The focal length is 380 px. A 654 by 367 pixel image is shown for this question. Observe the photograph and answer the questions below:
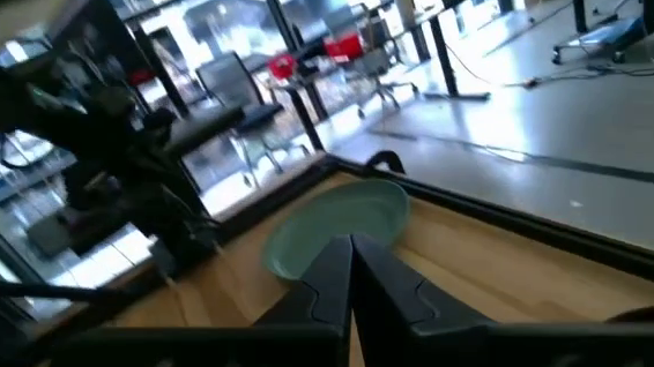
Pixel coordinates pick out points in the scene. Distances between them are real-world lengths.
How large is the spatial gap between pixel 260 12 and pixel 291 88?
1.580m

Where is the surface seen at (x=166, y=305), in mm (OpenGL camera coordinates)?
(-281, -214, -649)

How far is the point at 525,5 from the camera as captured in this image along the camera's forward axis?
5.006 metres

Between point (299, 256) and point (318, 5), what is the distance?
396.7 cm

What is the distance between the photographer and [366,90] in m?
4.459

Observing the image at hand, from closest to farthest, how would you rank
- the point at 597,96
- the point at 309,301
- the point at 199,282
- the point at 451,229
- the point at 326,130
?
the point at 309,301 → the point at 451,229 → the point at 199,282 → the point at 597,96 → the point at 326,130

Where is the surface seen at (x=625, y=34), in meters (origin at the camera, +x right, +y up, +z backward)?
(2.191, 1.099, -2.790)

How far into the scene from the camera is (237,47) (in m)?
3.729

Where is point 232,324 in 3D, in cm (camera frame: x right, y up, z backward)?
(-14.2, -21.3, -56.1)

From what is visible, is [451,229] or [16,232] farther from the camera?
[16,232]

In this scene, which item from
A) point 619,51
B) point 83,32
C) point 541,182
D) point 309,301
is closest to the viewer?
point 309,301

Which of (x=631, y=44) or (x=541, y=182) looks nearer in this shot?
(x=541, y=182)

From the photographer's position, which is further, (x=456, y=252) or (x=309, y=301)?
(x=456, y=252)

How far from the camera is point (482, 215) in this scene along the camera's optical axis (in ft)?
1.698

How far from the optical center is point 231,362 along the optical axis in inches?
1.40

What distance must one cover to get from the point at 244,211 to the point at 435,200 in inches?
16.67

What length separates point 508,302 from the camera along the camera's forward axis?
395mm

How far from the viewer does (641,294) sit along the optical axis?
0.346m

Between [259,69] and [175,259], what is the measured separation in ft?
11.077

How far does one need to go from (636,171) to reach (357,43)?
5.806 ft

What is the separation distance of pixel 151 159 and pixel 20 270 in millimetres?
3597

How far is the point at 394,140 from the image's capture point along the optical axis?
323.9cm

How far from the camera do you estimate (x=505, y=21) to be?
4.948m
